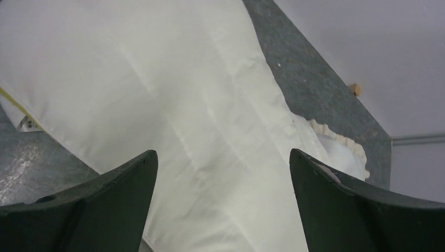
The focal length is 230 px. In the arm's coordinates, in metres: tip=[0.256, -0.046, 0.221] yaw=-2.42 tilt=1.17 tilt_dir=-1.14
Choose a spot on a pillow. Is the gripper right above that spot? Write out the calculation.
Pillow: pixel (157, 79)
Going straight down, the gripper lands at: (155, 162)
Offset right in the picture ≈ -0.004 m
Offset up in the picture ≈ 0.100 m
Picture right, in the arm's axes = (cos(yaw), sin(yaw)) = (cos(-2.42), sin(-2.42)) = (-0.751, -0.661)
Picture up, in the arm's axes = (-sin(yaw), cos(yaw)) = (0.661, -0.751)
Move = offset right × picture right + offset up × picture up = -0.004 × (-0.751, -0.661) + 0.100 × (0.661, -0.751) = (0.069, -0.072) m
Goal = tip + move = (0.256, -0.046) + (0.069, -0.072) = (0.325, -0.118) m
Distance to move = √(0.069² + (-0.072)²) = 0.100 m
Lined up (within 0.02 m)? 0.100 ≥ 0.02, so no
